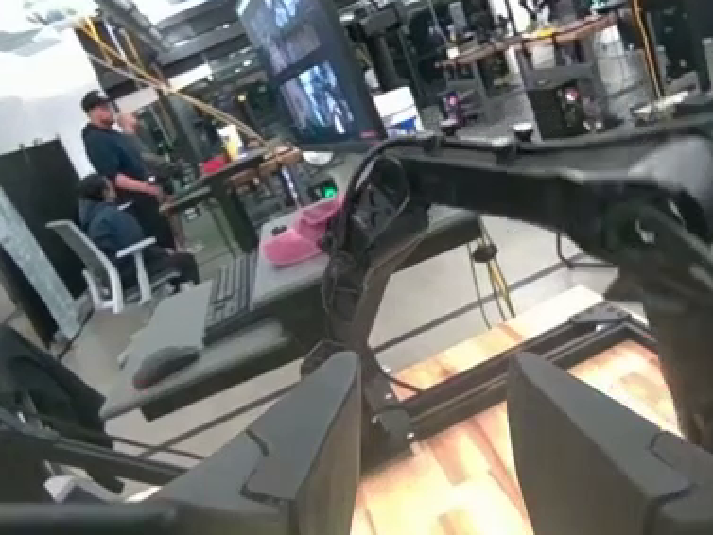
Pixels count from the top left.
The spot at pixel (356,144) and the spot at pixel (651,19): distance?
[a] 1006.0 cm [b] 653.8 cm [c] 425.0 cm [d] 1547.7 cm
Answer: [c]
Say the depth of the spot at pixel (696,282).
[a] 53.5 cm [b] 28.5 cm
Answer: [b]
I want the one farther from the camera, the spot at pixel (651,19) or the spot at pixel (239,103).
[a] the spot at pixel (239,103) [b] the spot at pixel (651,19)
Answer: [a]
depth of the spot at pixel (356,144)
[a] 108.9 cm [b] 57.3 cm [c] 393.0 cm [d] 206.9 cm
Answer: [a]
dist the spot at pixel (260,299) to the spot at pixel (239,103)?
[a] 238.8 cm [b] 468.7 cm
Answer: [b]
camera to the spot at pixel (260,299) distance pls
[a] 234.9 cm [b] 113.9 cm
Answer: [b]
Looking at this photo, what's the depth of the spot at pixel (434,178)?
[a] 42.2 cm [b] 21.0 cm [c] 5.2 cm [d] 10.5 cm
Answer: [a]
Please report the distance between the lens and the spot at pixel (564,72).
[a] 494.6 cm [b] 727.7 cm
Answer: [a]
